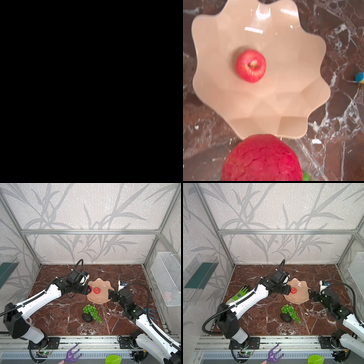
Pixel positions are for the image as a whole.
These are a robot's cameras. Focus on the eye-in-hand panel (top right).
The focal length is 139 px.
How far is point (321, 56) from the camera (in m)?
0.28
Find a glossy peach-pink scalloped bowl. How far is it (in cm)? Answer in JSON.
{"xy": [259, 108], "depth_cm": 27.5}
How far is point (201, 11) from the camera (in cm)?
27.5
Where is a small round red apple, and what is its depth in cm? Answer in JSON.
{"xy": [260, 170], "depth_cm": 7.7}
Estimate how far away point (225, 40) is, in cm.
25.5
